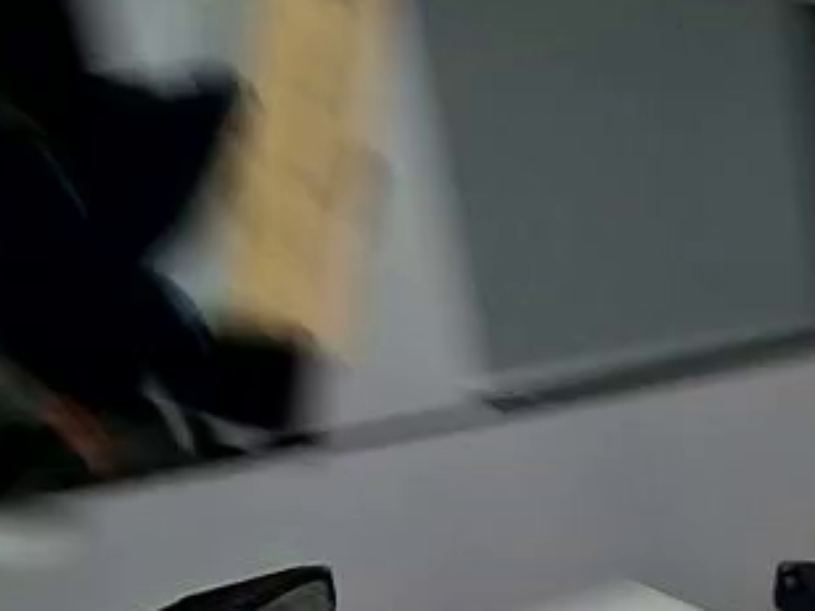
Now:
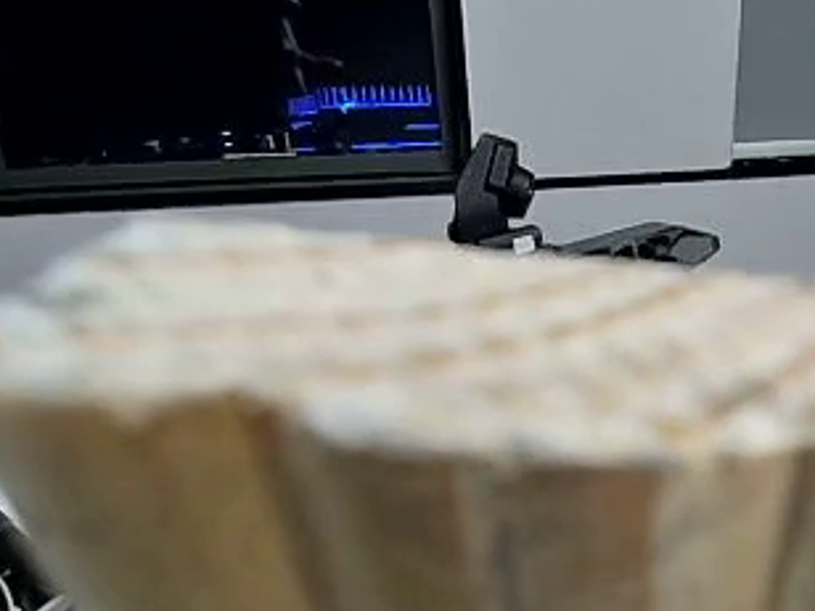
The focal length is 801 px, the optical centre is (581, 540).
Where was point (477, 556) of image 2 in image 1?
out of view
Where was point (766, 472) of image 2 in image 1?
out of view
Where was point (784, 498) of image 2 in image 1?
out of view
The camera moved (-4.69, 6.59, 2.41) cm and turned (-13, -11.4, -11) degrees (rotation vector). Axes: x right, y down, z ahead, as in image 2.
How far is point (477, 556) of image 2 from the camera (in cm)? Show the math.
Match in image 1: out of view, so can't triangulate
Estimated depth ~ 4.9 cm
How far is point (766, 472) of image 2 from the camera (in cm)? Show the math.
Match in image 1: out of view, so can't triangulate
Estimated depth ~ 5.1 cm
